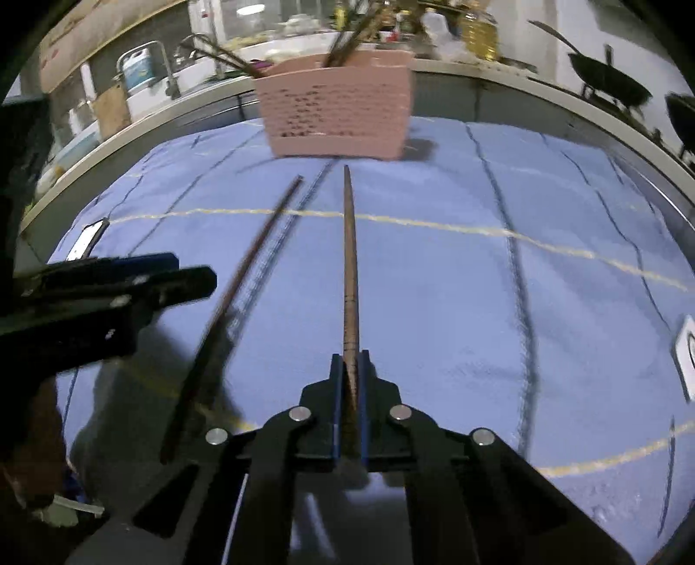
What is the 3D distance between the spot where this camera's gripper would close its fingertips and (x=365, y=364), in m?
0.03

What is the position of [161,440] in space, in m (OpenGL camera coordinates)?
(-0.106, -0.079, -0.106)

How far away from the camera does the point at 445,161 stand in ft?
0.81

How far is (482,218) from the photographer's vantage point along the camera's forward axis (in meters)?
0.18

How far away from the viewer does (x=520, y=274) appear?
0.15 meters

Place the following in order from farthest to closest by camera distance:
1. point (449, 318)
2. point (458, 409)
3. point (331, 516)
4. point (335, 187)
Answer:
1. point (335, 187)
2. point (449, 318)
3. point (458, 409)
4. point (331, 516)

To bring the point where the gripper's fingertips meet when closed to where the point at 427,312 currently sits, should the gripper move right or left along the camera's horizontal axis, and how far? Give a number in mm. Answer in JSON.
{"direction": "right", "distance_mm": 41}

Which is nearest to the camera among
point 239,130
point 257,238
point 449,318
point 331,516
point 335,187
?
point 331,516

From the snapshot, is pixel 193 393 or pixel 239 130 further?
pixel 239 130

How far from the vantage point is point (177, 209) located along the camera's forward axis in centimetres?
23.4

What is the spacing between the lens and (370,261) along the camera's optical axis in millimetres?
167

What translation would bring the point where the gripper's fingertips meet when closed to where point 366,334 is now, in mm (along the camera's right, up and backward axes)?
(7, 18, -8)

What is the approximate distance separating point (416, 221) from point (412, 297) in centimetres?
7.0

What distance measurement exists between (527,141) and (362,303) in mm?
432

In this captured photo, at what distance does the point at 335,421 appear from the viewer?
7.7 cm

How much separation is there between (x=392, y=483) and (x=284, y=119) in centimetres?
32.1

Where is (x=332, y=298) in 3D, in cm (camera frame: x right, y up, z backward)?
(-1.0, 0.0, -15.3)

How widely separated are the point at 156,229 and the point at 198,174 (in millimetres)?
112

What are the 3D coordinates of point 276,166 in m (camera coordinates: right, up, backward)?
(-0.082, 0.146, -0.264)

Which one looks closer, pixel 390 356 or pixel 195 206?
pixel 390 356

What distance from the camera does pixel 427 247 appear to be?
0.562ft

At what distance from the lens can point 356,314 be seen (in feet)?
0.47

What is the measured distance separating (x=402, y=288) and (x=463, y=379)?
0.205ft

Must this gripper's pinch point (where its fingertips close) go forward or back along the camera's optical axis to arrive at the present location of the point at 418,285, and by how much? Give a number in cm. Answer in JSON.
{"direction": "forward", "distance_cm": 2.4}

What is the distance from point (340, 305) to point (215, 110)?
0.73 m

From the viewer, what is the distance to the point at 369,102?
20.4cm
